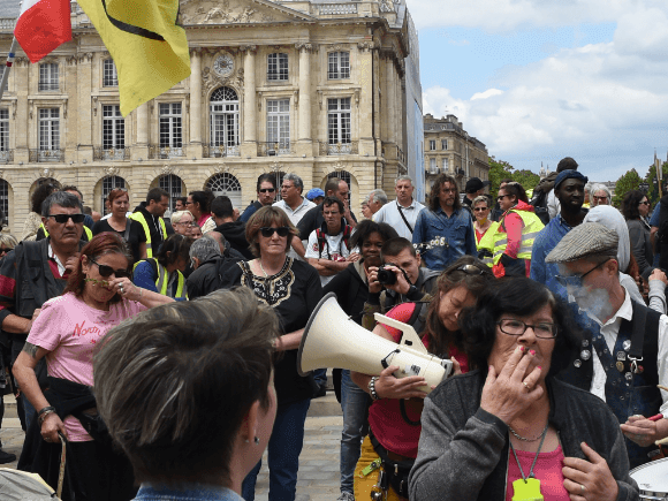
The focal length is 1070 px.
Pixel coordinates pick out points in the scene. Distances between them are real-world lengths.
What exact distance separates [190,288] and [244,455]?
482 centimetres

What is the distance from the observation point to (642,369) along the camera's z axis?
164 inches

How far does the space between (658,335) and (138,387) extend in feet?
9.67

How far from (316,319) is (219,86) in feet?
184

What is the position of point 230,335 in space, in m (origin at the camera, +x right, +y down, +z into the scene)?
(-0.17, 0.14, 1.80)

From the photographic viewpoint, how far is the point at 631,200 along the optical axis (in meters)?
10.7

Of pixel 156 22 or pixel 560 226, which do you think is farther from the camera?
pixel 560 226

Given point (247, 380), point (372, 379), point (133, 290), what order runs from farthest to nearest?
point (133, 290)
point (372, 379)
point (247, 380)

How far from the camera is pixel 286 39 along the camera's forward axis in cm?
5790

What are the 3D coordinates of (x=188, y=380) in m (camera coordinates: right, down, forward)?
(-0.23, 0.20, 1.72)

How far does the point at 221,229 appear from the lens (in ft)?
31.3

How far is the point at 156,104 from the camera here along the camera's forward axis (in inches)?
2326

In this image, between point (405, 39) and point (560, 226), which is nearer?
point (560, 226)

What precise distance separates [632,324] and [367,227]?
8.52 ft

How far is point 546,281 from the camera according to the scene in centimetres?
645

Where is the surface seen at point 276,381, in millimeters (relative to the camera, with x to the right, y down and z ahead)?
(-304, 706, 5847)

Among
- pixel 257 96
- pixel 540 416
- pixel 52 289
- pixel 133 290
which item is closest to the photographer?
pixel 540 416

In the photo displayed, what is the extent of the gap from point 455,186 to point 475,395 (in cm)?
664

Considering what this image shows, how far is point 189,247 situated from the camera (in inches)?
307

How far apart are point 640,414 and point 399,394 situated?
0.98 m

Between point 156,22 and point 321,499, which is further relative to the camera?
point 321,499

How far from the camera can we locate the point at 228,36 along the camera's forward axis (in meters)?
58.3

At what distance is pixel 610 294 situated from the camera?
4259mm
